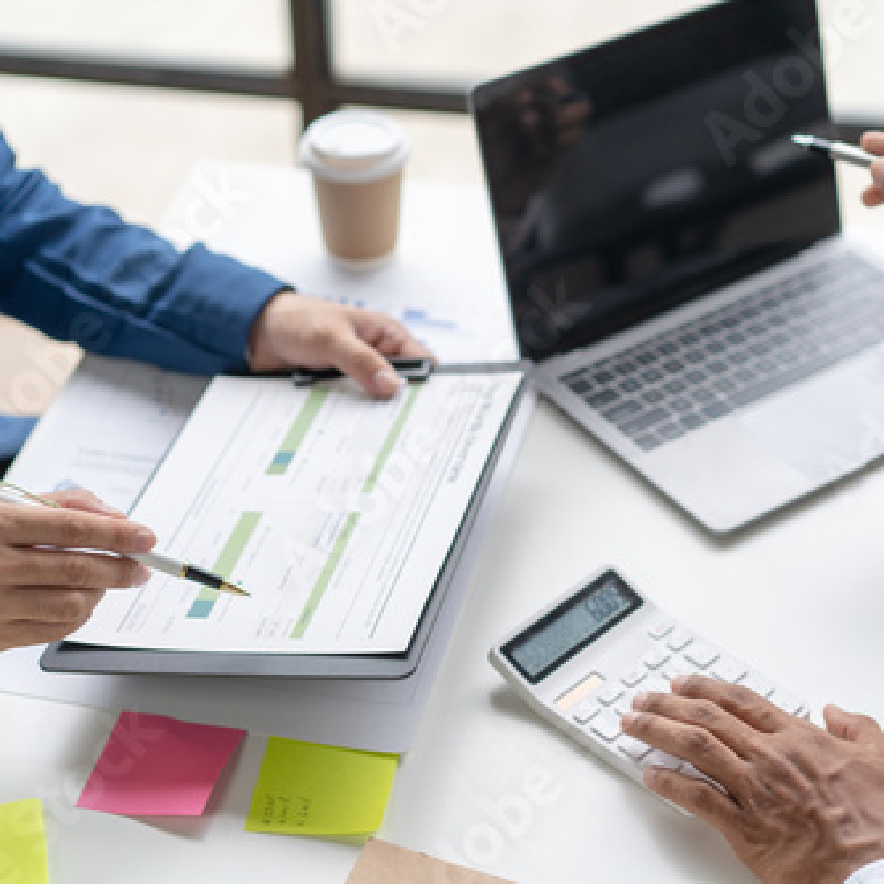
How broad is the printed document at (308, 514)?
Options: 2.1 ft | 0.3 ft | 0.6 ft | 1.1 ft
0.6 ft
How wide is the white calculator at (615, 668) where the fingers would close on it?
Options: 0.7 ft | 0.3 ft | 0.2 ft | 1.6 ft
0.3 ft
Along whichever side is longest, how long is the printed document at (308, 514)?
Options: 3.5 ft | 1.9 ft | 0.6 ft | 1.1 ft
1.1 ft
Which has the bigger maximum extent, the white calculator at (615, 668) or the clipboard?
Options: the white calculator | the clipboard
the clipboard
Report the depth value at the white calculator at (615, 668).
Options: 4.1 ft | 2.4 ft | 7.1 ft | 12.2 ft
4.1 ft
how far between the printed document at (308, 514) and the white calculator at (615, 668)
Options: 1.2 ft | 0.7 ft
0.7 ft
